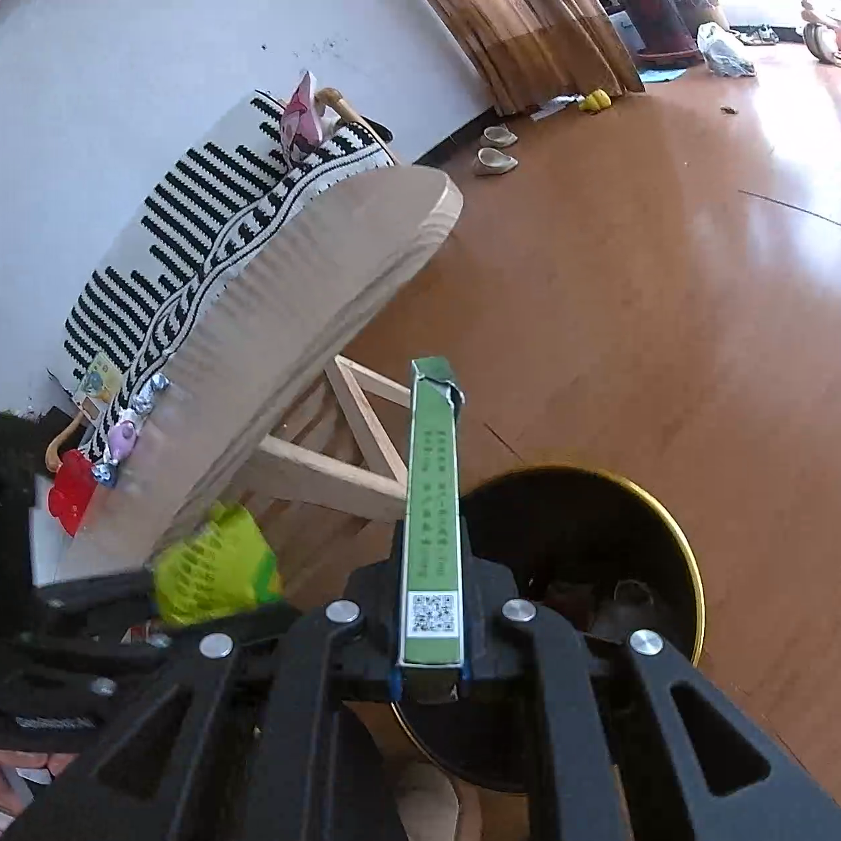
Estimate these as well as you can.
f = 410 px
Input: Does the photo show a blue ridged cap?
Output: No.
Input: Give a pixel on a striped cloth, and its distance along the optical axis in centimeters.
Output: (215, 217), 131 cm
